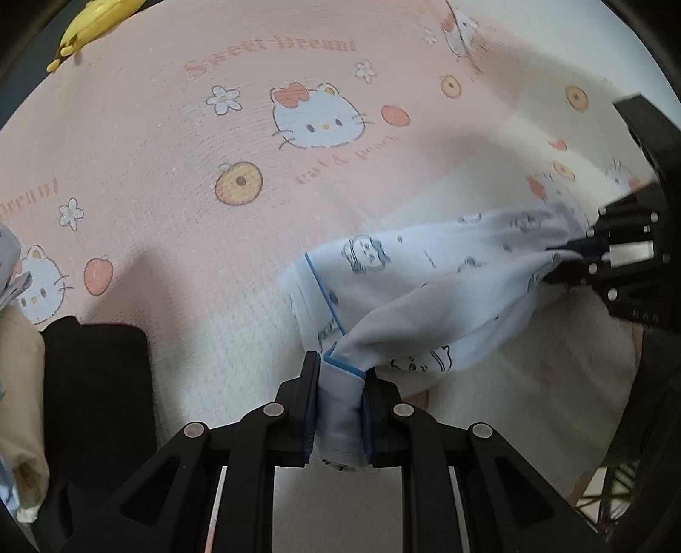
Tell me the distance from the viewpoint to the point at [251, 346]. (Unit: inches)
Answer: roughly 8.6 inches
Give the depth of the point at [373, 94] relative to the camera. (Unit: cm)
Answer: roughly 40.1 centimeters
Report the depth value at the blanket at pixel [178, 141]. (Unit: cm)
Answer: roughly 28.4 centimeters
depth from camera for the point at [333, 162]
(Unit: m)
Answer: roughly 0.355 meters
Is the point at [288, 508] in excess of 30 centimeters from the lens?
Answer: no
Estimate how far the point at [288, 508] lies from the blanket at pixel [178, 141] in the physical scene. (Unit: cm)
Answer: roughly 44.5 centimeters
